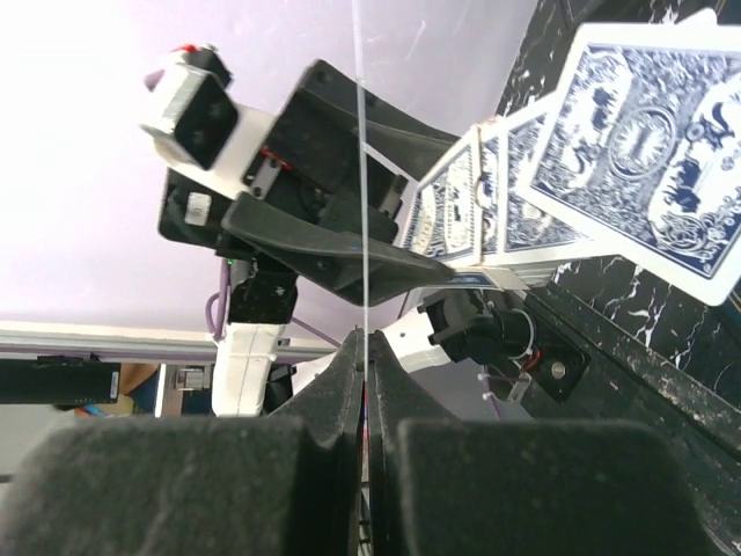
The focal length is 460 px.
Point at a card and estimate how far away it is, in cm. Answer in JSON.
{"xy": [637, 168], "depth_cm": 13.7}
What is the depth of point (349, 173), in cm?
28.7
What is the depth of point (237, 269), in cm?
39.6
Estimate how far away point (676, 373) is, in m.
0.424
